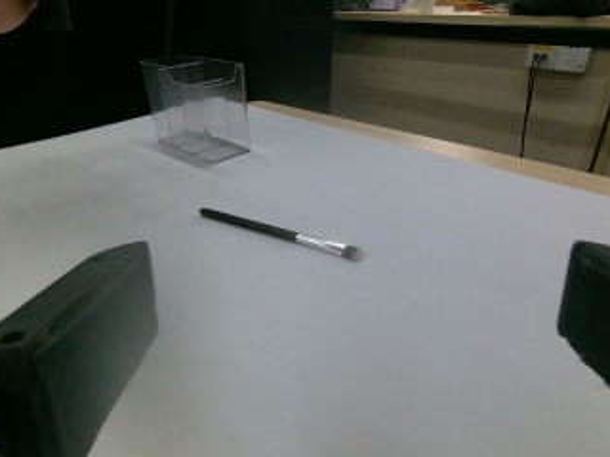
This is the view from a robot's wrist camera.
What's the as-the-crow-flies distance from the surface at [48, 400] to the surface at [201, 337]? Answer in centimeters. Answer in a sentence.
Between the surface at [48, 400] and the surface at [201, 337], the distance is 19.3 cm.
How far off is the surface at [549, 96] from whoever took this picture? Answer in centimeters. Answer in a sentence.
The distance between the lens and the surface at [549, 96] is 132.2 cm.
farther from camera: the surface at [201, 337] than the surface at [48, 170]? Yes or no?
No.
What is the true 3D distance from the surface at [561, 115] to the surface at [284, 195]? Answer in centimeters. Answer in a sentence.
The surface at [561, 115] and the surface at [284, 195] sit about 130.7 cm from each other.
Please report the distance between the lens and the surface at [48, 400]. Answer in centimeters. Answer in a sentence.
The distance from the camera to the surface at [48, 400] is 5.5 cm.
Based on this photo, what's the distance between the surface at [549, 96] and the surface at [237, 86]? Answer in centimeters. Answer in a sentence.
The vector from the surface at [549, 96] to the surface at [237, 86] has a length of 126.0 cm.
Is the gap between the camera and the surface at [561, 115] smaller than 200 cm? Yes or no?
Yes.
